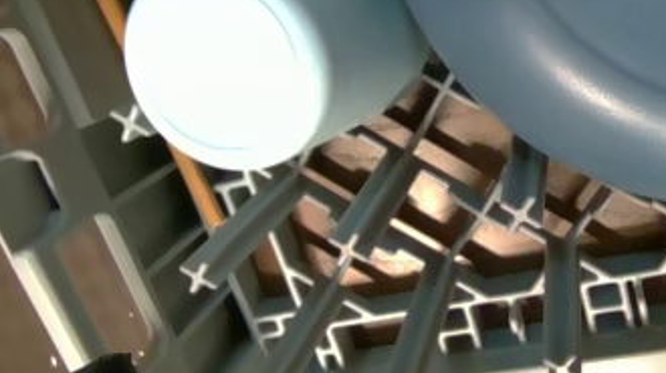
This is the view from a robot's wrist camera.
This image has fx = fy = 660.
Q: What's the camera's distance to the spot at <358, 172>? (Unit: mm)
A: About 289 mm from the camera.
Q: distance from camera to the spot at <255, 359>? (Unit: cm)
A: 31.9 cm, roughly.
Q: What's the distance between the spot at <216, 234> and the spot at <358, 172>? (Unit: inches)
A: The distance is about 3.0 in.
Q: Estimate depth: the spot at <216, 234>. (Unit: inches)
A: Around 9.3 in.
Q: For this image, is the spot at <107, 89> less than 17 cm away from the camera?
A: No.
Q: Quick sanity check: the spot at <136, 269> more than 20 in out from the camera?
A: No.
